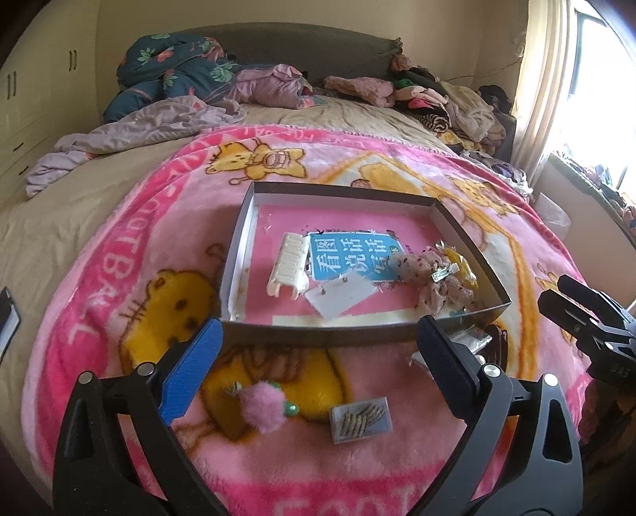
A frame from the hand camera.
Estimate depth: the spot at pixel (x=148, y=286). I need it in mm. 225
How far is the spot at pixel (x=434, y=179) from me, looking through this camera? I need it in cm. 53.9
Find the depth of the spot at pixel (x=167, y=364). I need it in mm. 68
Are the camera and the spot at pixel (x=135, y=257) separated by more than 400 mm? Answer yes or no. No
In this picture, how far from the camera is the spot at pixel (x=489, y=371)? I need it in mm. 61
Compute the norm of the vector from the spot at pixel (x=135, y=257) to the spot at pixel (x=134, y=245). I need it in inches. 0.9
